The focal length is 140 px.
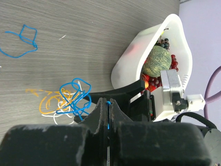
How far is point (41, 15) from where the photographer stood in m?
0.330

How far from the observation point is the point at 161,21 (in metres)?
0.668

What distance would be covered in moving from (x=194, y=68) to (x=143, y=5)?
45.6 cm

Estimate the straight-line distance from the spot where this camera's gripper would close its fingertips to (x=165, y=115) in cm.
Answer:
10.9

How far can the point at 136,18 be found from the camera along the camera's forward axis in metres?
0.548

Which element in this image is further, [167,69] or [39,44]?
[167,69]

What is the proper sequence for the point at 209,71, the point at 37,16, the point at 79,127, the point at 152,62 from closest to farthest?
the point at 79,127 < the point at 37,16 < the point at 152,62 < the point at 209,71

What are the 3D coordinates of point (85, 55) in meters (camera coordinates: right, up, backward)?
(-0.077, 0.086, -0.418)

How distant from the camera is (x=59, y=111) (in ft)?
1.248

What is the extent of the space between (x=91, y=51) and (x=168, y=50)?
35.7cm

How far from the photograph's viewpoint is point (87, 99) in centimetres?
27.8

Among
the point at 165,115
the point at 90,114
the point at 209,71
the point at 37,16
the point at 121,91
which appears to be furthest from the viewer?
the point at 209,71

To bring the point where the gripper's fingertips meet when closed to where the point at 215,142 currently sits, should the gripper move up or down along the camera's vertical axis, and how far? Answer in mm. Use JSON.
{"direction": "down", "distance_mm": 67}

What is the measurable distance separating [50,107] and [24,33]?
18.9 centimetres

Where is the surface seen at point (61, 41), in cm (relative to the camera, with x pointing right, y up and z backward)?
(-13.3, 11.4, -36.7)

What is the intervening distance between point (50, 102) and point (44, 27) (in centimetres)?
19.3

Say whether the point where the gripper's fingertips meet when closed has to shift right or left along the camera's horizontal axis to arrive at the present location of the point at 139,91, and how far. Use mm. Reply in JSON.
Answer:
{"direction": "right", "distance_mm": 55}

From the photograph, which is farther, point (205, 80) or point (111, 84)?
point (205, 80)

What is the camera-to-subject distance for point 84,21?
1.325 ft

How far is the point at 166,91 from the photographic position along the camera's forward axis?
18.3cm

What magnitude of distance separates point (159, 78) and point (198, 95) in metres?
0.406

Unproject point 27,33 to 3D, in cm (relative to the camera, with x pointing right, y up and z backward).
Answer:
(-19.5, 11.8, -31.4)

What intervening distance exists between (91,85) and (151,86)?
248 mm

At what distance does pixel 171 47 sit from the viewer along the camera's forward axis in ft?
1.896

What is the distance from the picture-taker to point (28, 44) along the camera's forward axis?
31.8cm

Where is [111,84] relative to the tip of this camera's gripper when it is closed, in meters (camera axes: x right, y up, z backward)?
(0.004, 0.015, -0.345)
